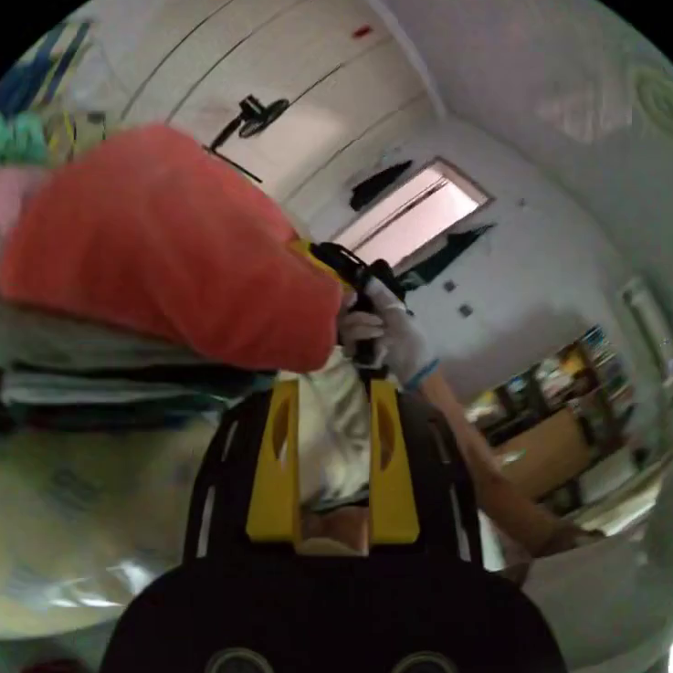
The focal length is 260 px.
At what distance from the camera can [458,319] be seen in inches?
85.93

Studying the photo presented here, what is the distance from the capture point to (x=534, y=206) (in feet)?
6.14

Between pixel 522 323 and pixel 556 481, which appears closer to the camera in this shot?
pixel 556 481

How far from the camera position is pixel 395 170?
2.57 meters

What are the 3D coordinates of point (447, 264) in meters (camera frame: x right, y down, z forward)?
(1.026, -0.703, 2.247)

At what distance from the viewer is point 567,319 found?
1.65 metres

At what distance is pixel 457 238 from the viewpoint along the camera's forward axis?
2216 mm

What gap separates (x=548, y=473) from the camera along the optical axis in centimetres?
130.7

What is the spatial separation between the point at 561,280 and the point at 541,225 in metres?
0.57

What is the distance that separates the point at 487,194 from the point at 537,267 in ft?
2.93

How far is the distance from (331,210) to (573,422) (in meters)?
3.27

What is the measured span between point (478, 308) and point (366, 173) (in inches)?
80.28

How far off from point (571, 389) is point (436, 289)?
1467 millimetres

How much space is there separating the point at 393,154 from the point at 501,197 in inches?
52.68

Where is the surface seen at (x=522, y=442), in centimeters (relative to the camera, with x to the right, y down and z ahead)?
(137.7, 72.1, 146.1)

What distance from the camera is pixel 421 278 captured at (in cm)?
236.8

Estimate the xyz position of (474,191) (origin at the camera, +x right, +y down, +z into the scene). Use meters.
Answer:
(1.364, -1.540, 2.210)

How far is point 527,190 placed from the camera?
1915 mm

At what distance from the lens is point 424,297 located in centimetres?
237.9
